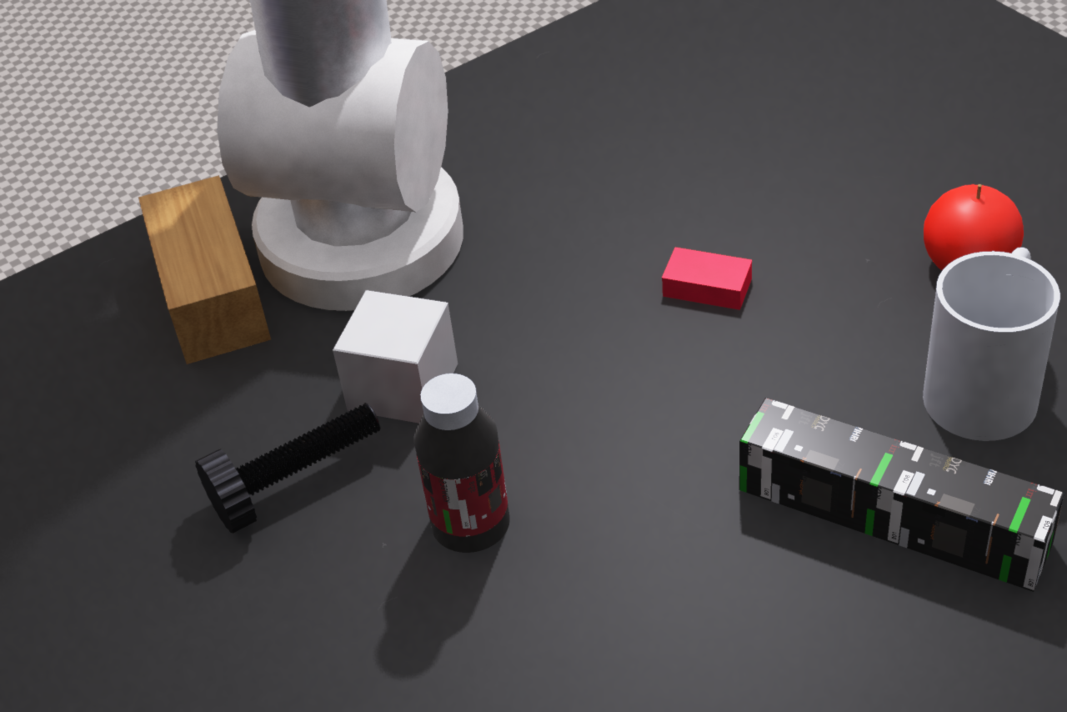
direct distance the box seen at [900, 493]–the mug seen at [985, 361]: 9.8 cm
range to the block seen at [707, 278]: 104.5 cm
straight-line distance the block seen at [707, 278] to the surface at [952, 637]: 30.0 cm
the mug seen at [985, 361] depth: 90.2 cm
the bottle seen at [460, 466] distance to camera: 86.7 cm
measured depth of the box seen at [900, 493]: 86.7 cm
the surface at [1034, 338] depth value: 89.3 cm
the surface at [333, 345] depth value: 105.3 cm
